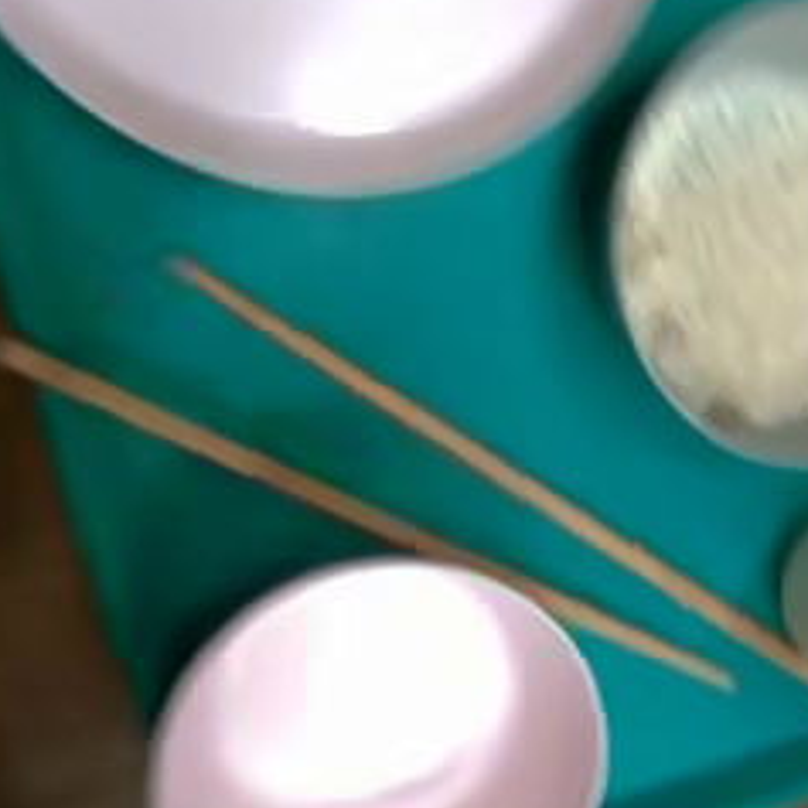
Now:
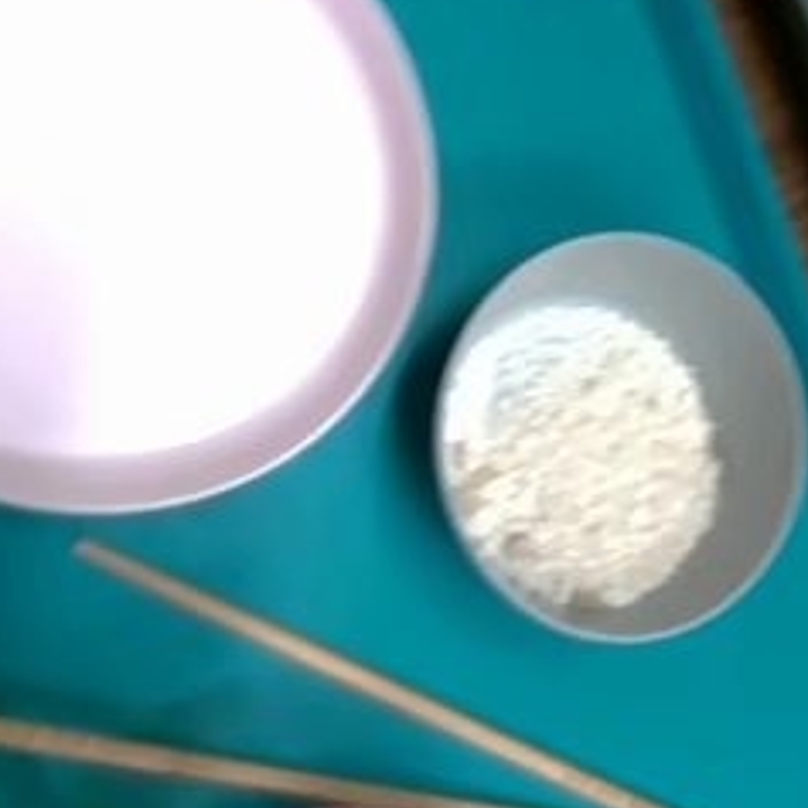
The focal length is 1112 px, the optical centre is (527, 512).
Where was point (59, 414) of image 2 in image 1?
[210, 61]
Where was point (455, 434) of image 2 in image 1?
[632, 195]
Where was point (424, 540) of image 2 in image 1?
[576, 303]
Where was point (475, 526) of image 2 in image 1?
[634, 302]
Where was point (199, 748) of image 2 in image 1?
[291, 463]
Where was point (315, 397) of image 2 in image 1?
[493, 114]
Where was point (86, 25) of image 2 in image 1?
out of view
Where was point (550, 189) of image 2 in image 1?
out of view
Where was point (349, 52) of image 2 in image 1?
out of view
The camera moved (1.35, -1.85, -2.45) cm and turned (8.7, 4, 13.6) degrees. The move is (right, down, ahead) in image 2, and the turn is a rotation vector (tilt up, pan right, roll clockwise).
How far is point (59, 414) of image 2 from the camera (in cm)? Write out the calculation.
Same point in image 1: (210, 61)
Lens distortion: small
Corrected for the turn = (210, 61) rotated by (-8.7, -4, -13.6) degrees = (64, 330)
Parallax in y = 330 − 414 = -84 px
Pixels from centre = 330 − 512 = -182 px
Depth = (focal length × move down − pixels from centre × move ahead) / parallax = (1112 × (-1.85) − (-182) × (-2.45)) / (-84) = (-2057.2 − 445.9) / (-84) = -2503.1 / (-84) = 29.8 cm
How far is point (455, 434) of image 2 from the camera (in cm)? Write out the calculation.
Same point in image 1: (632, 195)
Lens distortion: small
Corrected for the turn = (632, 195) rotated by (-8.7, -4, -13.6) degrees = (497, 364)
Parallax in y = 364 − 434 = -70 px
Pixels from centre = 364 − 512 = -148 px
Depth = (focal length × move down − pixels from centre × move ahead) / parallax = (1112 × (-1.85) − (-148) × (-2.45)) / (-70) = (-2057.2 − 362.6) / (-70) = -2419.8 / (-70) = 34.6 cm
